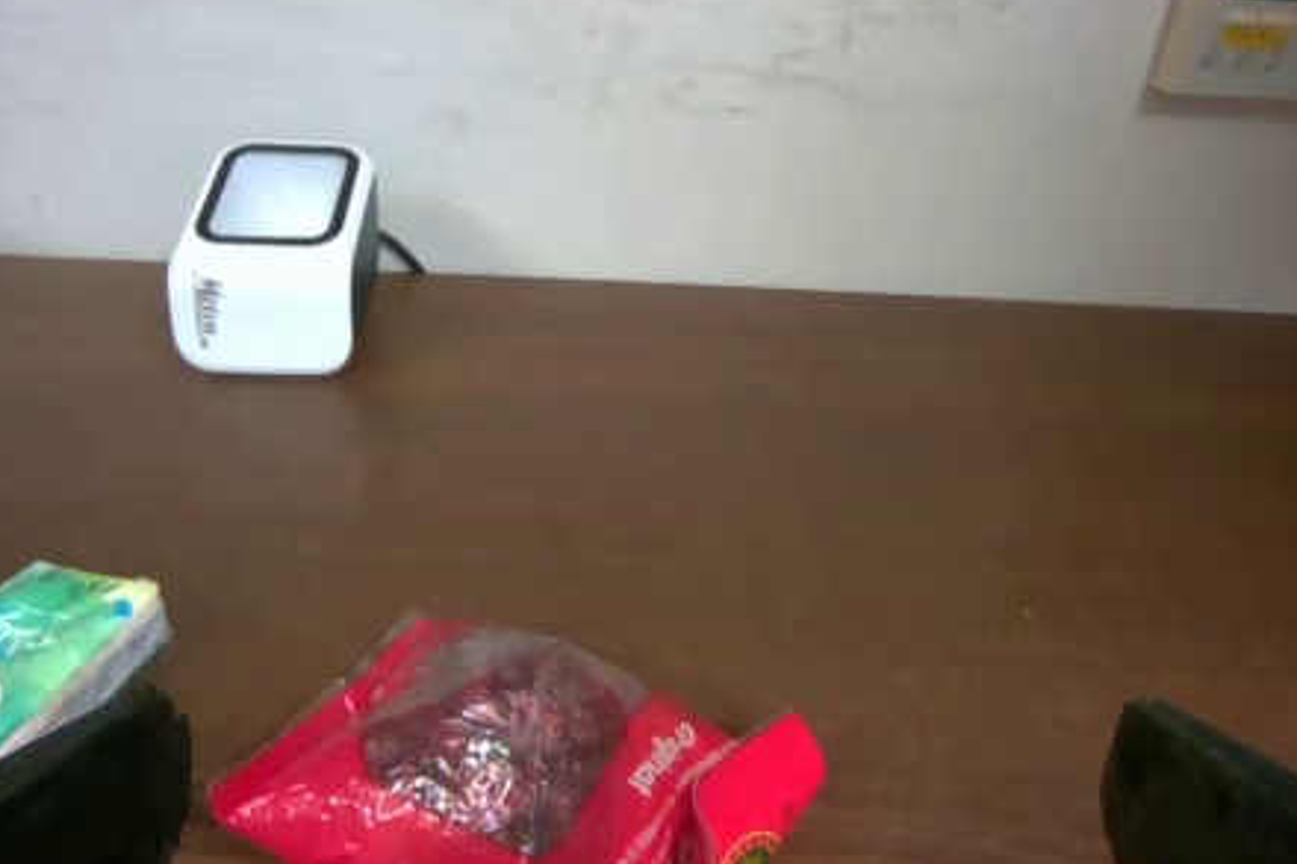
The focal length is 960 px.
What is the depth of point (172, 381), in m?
0.48
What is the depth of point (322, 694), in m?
0.31
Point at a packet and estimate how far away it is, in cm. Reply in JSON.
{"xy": [490, 791], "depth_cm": 24.7}
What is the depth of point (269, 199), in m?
0.51
